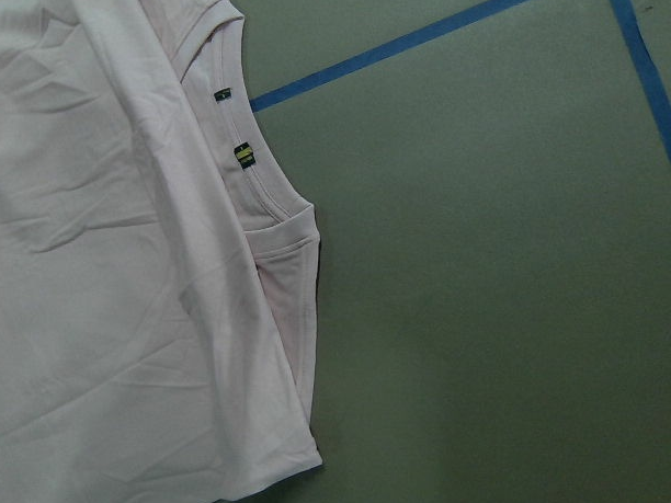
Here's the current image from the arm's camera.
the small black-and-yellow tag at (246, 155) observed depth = 35.7 cm
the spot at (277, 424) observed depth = 32.8 cm
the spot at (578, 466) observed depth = 27.8 cm
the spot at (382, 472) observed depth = 31.0 cm
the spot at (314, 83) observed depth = 34.7 cm
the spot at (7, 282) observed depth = 41.2 cm
